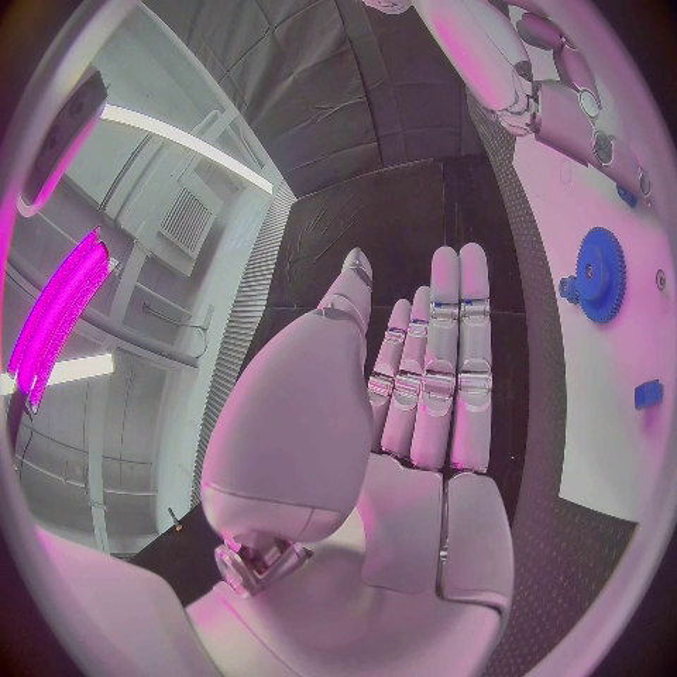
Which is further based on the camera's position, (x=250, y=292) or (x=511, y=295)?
(x=250, y=292)

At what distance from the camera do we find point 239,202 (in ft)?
6.232

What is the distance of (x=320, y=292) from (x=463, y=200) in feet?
2.616

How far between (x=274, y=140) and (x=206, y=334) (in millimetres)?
1324

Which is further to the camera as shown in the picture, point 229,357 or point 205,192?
point 205,192

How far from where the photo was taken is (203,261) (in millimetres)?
1758

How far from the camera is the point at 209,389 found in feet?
4.036

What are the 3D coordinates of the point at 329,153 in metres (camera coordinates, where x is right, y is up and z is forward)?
(-0.074, 0.945, 0.982)

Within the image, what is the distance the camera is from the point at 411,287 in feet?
2.411

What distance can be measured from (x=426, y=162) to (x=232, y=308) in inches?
61.03

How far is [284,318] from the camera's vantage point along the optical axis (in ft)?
3.316

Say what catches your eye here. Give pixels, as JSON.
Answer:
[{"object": "blue gear", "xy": [598, 272]}]

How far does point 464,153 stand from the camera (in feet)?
2.507

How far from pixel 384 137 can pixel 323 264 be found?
0.713 m

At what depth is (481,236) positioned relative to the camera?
0.645m

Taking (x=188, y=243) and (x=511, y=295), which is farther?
(x=188, y=243)

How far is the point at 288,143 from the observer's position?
0.944 meters

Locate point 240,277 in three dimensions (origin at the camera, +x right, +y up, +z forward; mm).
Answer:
(-808, 409, 1380)
